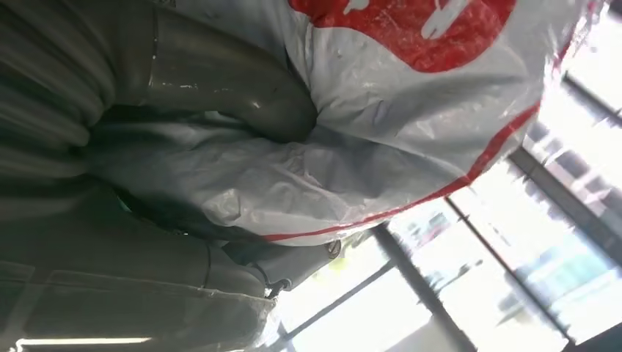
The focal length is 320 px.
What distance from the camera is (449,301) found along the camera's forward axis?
7.732 feet

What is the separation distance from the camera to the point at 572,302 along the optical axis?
205.2 centimetres

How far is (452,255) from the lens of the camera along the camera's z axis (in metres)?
2.434
